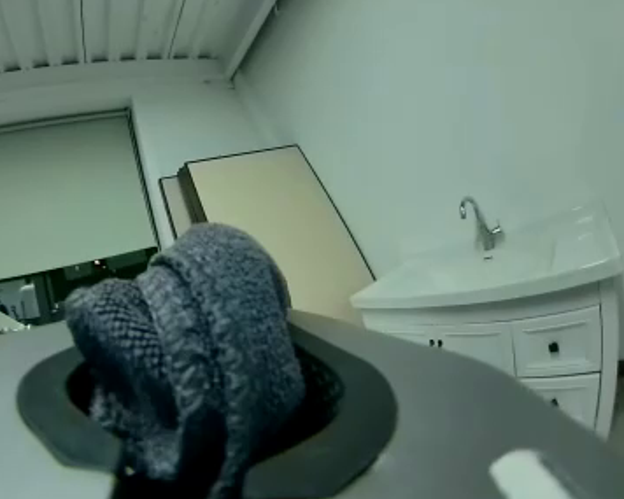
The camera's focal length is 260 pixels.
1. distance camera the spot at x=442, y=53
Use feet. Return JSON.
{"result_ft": 3.6}
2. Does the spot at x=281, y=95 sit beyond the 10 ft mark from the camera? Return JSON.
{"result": false}
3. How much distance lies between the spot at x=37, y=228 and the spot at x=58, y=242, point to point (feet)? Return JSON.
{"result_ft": 0.7}
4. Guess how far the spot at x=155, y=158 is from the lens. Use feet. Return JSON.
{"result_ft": 5.3}
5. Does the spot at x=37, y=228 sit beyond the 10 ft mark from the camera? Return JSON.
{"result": false}
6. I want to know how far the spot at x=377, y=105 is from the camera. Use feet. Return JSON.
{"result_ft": 4.7}
